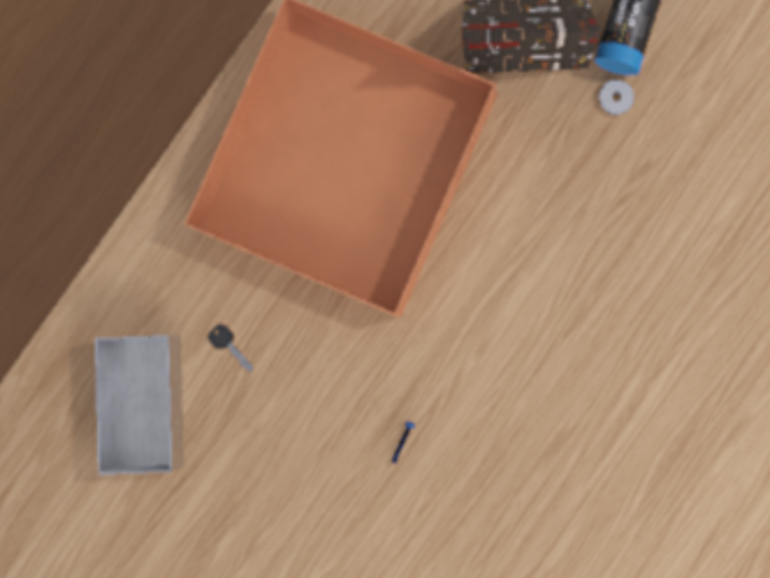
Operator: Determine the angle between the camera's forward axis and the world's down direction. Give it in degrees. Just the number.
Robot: 7
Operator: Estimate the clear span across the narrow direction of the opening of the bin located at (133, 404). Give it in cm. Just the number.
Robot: 6.4
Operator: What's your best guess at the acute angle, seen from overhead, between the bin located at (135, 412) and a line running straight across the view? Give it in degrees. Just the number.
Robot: 88
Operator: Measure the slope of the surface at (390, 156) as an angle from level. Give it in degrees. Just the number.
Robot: 0
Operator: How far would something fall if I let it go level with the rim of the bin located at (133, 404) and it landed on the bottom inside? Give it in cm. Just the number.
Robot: 3.3
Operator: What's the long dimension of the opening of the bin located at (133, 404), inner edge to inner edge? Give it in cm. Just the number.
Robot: 12.0
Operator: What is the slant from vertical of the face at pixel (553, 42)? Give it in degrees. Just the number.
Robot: 2
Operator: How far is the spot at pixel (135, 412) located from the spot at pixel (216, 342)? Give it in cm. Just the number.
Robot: 10.0
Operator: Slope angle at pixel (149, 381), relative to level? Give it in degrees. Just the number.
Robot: 0
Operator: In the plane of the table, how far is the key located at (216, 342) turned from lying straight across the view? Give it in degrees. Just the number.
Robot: 48
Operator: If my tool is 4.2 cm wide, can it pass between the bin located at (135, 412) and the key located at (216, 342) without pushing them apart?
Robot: No.
